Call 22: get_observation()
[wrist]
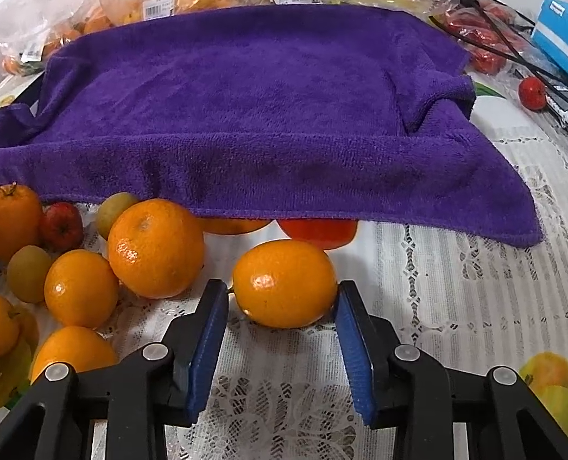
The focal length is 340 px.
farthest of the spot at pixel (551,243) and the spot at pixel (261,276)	spot at pixel (551,243)
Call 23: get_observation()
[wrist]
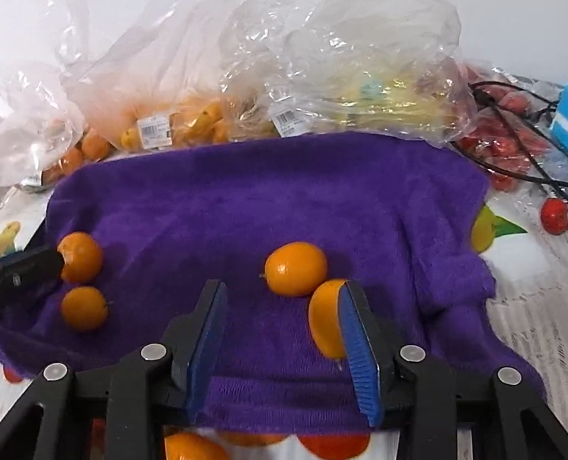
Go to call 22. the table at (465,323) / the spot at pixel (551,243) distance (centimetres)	7
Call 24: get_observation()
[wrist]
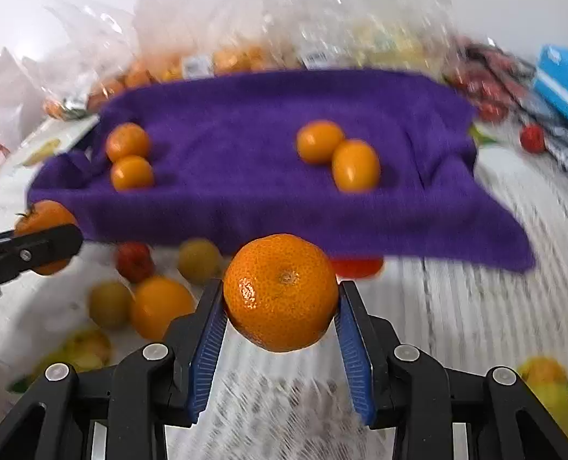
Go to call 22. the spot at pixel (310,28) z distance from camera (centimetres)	26
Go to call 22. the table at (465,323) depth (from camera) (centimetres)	12
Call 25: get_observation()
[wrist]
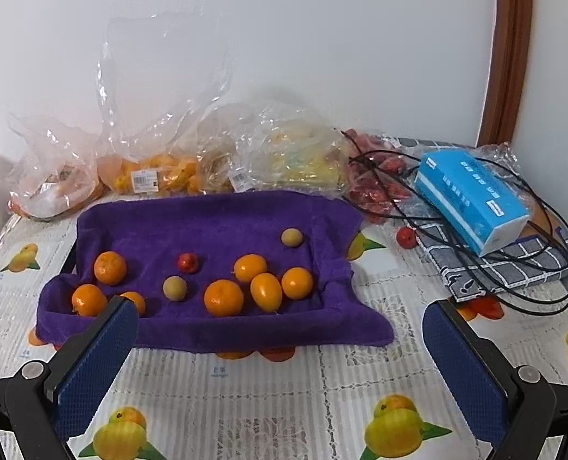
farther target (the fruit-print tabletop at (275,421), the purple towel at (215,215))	purple towel
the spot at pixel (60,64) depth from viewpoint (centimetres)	46
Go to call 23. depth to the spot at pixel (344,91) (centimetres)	25
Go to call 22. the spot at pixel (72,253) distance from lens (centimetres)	12
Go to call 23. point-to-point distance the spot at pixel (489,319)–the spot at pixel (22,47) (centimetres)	71
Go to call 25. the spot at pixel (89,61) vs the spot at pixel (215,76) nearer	spot at pixel (215,76)
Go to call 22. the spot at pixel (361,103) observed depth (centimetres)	20
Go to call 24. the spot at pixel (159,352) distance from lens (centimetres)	8
